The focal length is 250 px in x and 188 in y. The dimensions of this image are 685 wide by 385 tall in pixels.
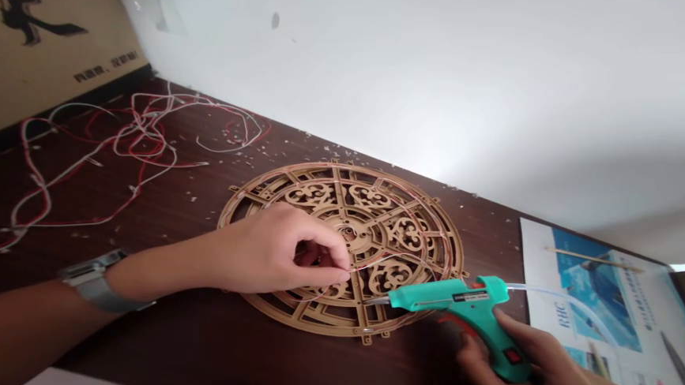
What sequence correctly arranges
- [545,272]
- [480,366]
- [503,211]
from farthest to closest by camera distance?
[503,211] → [545,272] → [480,366]

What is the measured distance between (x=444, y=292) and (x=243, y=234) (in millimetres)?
182

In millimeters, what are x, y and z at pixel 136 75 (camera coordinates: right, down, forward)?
(-264, -192, 361)

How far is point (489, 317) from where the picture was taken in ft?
0.64

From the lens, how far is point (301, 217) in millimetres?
182

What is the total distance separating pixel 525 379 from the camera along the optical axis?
0.561 ft

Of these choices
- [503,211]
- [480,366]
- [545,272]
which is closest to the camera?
[480,366]

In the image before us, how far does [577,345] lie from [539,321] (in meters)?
0.06

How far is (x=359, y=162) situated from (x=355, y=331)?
28.1 cm

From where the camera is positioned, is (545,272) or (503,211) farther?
(503,211)

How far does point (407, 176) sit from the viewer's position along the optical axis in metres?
0.39

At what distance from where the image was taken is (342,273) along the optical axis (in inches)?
8.17

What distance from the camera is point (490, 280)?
21.4cm

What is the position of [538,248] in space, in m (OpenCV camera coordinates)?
(0.278, 0.107, 0.362)

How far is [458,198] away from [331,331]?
303mm

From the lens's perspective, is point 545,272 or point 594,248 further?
point 594,248

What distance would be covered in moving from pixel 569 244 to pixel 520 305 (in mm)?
187

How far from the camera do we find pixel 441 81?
44.1 cm

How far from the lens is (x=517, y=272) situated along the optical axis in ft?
1.06

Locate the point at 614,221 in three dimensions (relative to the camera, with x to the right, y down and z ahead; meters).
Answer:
(0.444, 0.066, 0.435)

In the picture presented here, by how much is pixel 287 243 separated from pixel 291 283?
3.9 cm

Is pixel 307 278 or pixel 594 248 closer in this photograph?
pixel 307 278

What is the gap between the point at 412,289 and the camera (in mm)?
216
